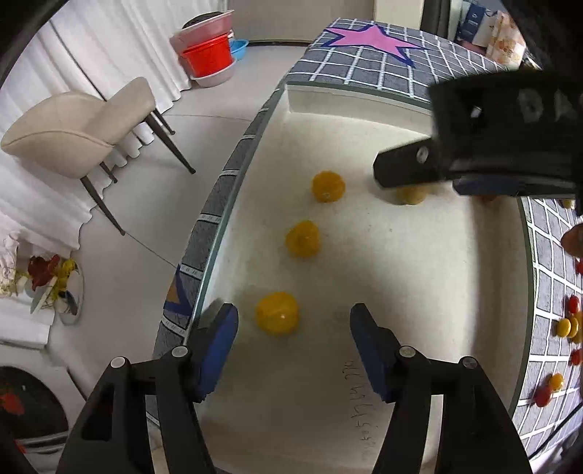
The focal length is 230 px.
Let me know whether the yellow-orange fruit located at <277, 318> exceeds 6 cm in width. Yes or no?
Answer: no
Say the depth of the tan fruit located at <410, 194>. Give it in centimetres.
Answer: approximately 13.2 cm
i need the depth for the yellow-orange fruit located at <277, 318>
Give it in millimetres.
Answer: approximately 111 mm
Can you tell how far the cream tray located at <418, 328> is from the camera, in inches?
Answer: approximately 4.7 in
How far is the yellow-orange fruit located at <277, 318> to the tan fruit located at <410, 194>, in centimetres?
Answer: approximately 11.3 cm
